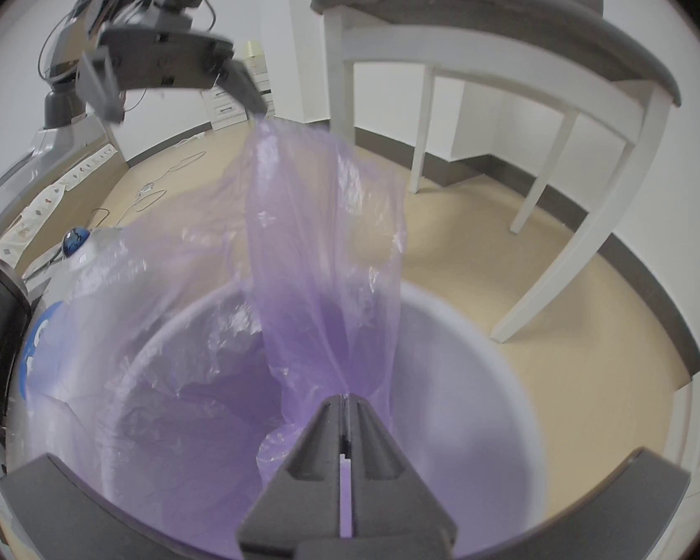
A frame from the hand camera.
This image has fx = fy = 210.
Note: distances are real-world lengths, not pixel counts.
### The spot at <477, 172> from the spot at <421, 266>, distance? Don't use digits.
Fifty-nine centimetres

### Find the distance between the spot at <421, 266> and the camera. Don't use digits.
Forty-five centimetres

### Report the depth value at the spot at <447, 368>. Don't use digits.
Eleven centimetres

